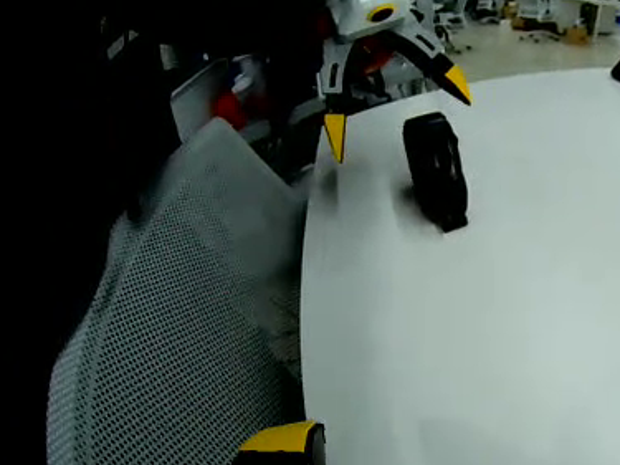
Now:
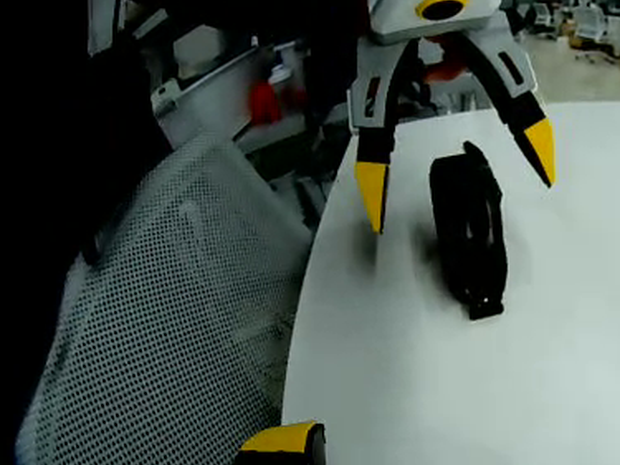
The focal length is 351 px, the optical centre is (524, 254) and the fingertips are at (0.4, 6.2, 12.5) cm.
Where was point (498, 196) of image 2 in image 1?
[455, 140]
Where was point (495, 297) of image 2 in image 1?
[459, 213]
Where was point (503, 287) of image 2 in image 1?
[465, 205]
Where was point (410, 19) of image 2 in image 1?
[363, 23]
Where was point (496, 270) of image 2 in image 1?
[460, 193]
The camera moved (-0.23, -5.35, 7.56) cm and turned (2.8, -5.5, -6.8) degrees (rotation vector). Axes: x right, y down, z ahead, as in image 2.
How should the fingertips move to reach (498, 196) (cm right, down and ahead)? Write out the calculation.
Same point in image 1: (455, 140)
Lens distortion: too large to triangulate
Depth by eye: about 23.2 cm
Right of the camera = (x - centre x) * depth / focal length = (498 - 524) * 23.2 / 351 = -1.7 cm
Down from the camera = (y - centre y) * depth / focal length = (196 - 254) * 23.2 / 351 = -3.8 cm
Offset = (right, down, depth) - fingertips = (-1.7, -3.8, 23.2) - (0.4, 6.2, 12.5) = (-2.1, -10.0, 10.7) cm
If I closed now, would that point be between the fingertips? no
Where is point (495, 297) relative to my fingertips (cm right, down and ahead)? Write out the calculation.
Same point in image 1: (459, 213)
Lens distortion: small
Without the rotation = (459, 213) rotated by (-2.8, 5.5, 6.8) degrees = (498, 225)
Disparity in y = 225 - 297 = -72 px
Pixels from centre = 225 - 254 = -29 px
Depth = (focal length * move down - pixels from centre * move ahead) / disparity = (351 * (-5.35) - (-29) * 7.56) / (-72) = (-1877.85 - (-219.24)) / (-72) = -1658.61 / (-72) = 23.0 cm
Right of the camera = (x - centre x) * depth / focal length = (495 - 524) * 23.0 / 351 = -1.9 cm
Down from the camera = (y - centre y) * depth / focal length = (297 - 254) * 23.0 / 351 = 2.8 cm
Offset = (right, down, depth) - fingertips = (-1.9, 2.8, 23.0) - (0.4, 6.2, 12.5) = (-2.3, -3.4, 10.5) cm
If I closed now, would that point be between the fingertips? no
